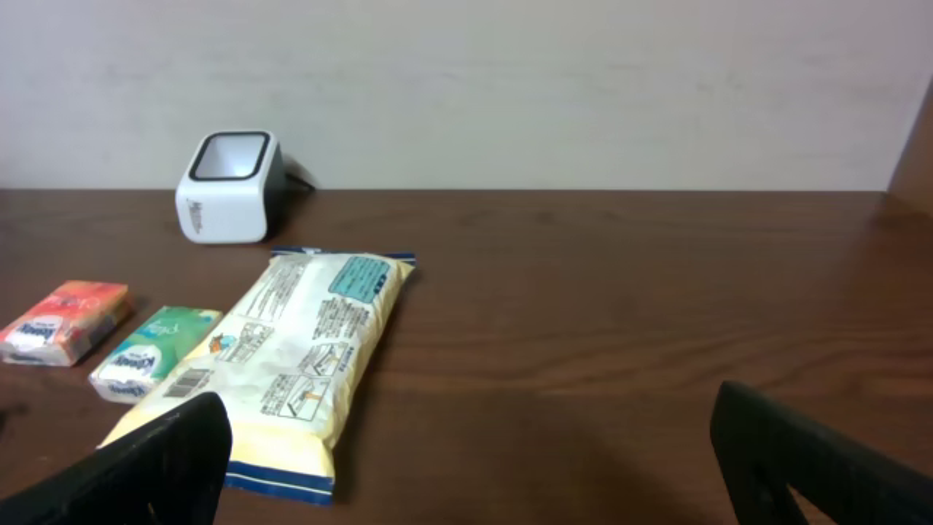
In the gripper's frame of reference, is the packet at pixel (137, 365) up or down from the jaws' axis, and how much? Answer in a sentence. The gripper's vertical error to the packet at pixel (137, 365), expressed in its own frame, is 11.4 centimeters down.
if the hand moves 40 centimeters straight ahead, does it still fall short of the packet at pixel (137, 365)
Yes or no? No.
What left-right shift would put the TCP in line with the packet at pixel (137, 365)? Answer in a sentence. The off-center distance of the packet at pixel (137, 365) from the gripper centerline is 20.8 centimeters to the left.
